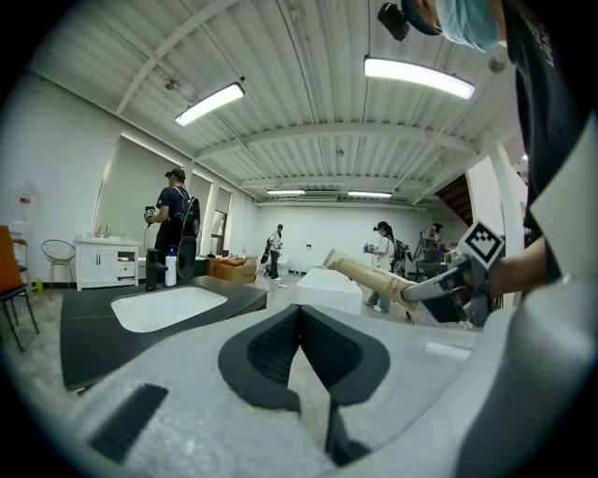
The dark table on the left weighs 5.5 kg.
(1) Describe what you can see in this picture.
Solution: A wide-angle view past black gripper fingers shows a white-walled room with a ribbed ceiling and bright lights, where several people are standing, some wearing backpacks, near tables and other furniture.
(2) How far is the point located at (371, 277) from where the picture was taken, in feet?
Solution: 0.8 feet
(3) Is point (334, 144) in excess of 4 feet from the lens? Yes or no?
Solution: Yes
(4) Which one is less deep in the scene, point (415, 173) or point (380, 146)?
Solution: Point (380, 146)
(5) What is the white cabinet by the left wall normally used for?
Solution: Storing things
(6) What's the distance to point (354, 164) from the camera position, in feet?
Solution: 9.7 feet
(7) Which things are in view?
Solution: There are several people, a dark table, a white bottle, a white cabinet, chairs, ceiling lights and a black-and-white square marker.
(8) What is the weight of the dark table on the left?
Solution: 5.5 kg
